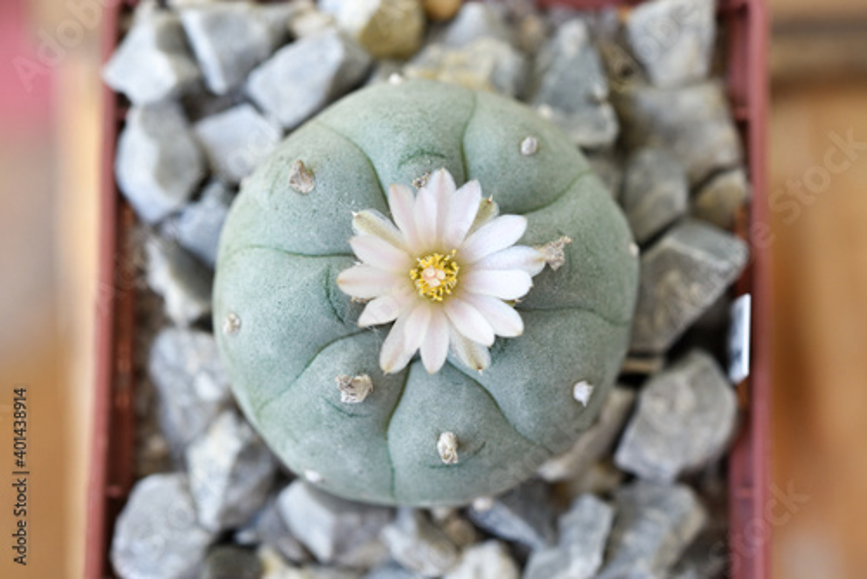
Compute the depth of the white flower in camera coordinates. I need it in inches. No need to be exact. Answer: 6 inches
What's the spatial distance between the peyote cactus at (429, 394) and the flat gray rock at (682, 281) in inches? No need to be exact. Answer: 2 inches
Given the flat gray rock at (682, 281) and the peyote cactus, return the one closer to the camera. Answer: the peyote cactus
